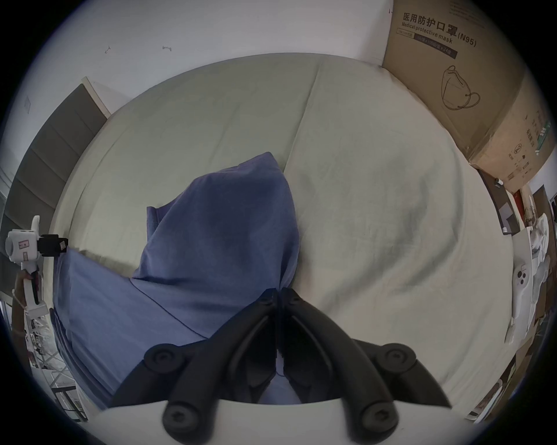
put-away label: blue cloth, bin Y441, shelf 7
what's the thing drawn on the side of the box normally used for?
it's a face mask, worn over the nose and mouth to filter the air you breathe.
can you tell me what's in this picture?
a wide-angle wrist view shows a dark gripper over a crumpled blue cloth on a pale fabric-covered surface, with a box at the upper right and a small robot arm at the left edge.
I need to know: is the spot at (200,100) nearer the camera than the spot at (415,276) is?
No
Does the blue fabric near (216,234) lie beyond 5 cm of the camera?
Yes
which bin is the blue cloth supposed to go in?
bin Y441
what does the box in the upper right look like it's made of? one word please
cardboard
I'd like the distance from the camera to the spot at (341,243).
13.2 cm
